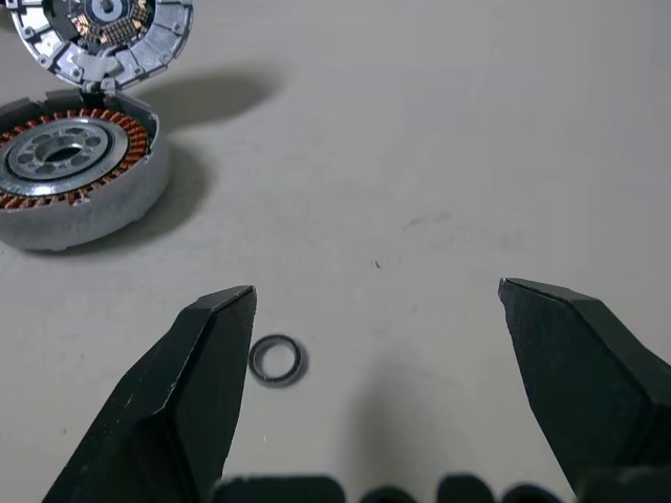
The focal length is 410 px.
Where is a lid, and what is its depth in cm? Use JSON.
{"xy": [101, 46], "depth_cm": 22.2}
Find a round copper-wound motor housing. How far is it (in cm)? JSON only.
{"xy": [61, 203], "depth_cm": 16.6}
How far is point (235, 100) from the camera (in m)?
0.26
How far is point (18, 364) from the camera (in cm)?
14.9
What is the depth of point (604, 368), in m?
0.07
